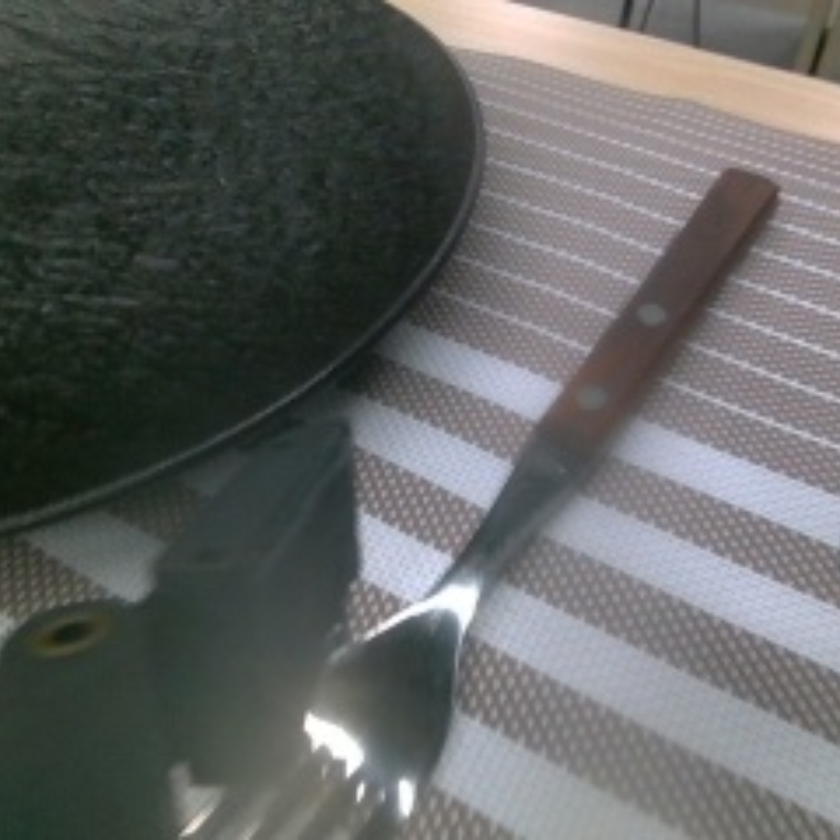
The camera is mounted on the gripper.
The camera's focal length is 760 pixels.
An arm moving in from the image's right side grabs the first object it reaches horizontally. Which is it, the fork at (379,722) or the riveted wooden handle at (600,397)?
1. the riveted wooden handle 2. the fork
Answer: 1.
Is it wrong to say that the riveted wooden handle at (600,397) sits left of the fork at (379,722) from the camera's point of view?
1. yes 2. no
Answer: 1.
